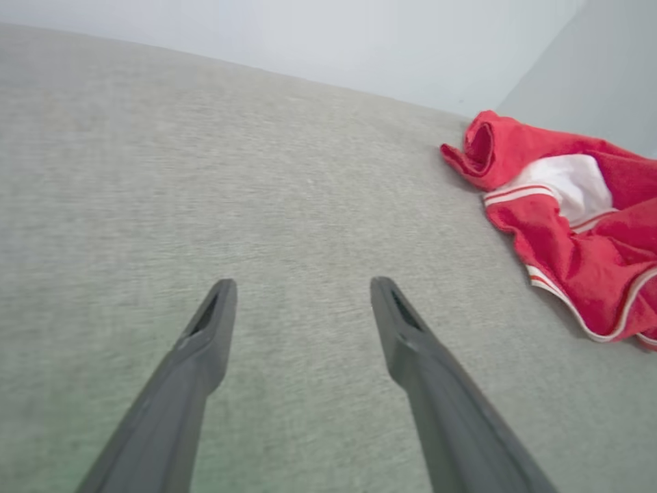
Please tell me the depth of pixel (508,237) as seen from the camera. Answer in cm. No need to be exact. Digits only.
29
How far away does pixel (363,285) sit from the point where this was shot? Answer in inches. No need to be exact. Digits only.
8
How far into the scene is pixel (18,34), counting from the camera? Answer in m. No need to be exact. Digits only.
0.22
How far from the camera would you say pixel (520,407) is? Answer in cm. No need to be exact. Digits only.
20
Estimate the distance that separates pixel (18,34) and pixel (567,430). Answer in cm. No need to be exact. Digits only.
46
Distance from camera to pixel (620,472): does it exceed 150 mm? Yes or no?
Yes
